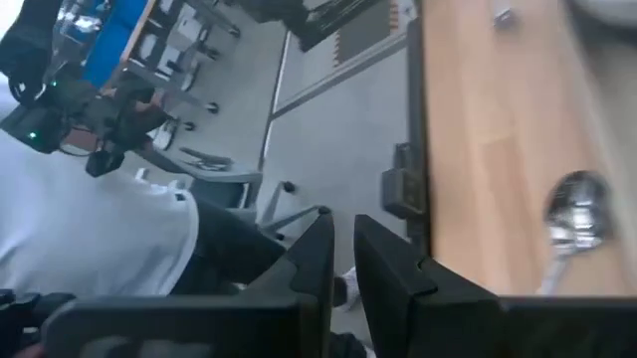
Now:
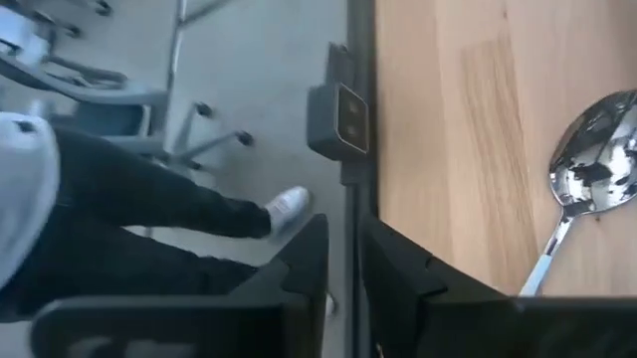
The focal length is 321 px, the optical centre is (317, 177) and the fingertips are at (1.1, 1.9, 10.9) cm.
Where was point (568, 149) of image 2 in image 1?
[553, 208]
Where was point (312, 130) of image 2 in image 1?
[385, 198]
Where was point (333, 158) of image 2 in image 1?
[401, 217]
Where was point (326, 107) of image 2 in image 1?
[394, 183]
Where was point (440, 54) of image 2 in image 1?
[472, 148]
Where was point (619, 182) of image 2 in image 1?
[589, 229]
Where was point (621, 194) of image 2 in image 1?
[592, 237]
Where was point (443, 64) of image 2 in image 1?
[474, 154]
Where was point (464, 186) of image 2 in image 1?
[491, 234]
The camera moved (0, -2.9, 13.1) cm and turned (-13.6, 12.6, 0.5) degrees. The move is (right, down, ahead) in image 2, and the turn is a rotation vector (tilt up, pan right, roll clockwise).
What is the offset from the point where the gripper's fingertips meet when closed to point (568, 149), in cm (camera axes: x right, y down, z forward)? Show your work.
Match in image 1: (553, 208)
Lens distortion: small
With the camera's turn undone = (553, 208) rotated by (13.6, -12.6, -0.5) degrees = (459, 130)
Disparity in x = 459 - 568 = -109 px
Pixels from centre = 459 - 317 = 142 px
Depth = (focal length * move right - pixels from centre * move ahead) / disparity = (321 * 0 - 142 * 13.1) / (-109) = (0 - 1860.2) / (-109) = -1860.2 / (-109) = 17.1 cm
Right of the camera ~ 13.6 cm
Down from the camera ~ -1.5 cm
From the fingertips = (right, down, depth) - fingertips = (13.6, -1.5, 17.1) - (1.1, 1.9, 10.9) = (12.5, -3.4, 6.2) cm
Between the fingers? no
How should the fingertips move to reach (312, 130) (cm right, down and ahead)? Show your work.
Match in image 1: (385, 198)
Lens distortion: small
With the camera's turn undone = (385, 198) rotated by (13.6, -12.6, -0.5) degrees = (313, 121)
Disparity in y = 121 - 130 = -9 px, too small to triangulate
Estimated depth ~ 22.1 cm
Right of the camera = (x - centre x) * depth / focal length = (312 - 317) * 22.1 / 321 = -0.3 cm
Down from the camera = (y - centre y) * depth / focal length = (130 - 177) * 22.1 / 321 = -3.2 cm
From the fingertips = (right, down, depth) - fingertips = (-0.3, -3.2, 22.1) - (1.1, 1.9, 10.9) = (-1.4, -5.1, 11.2) cm
Between the fingers? no
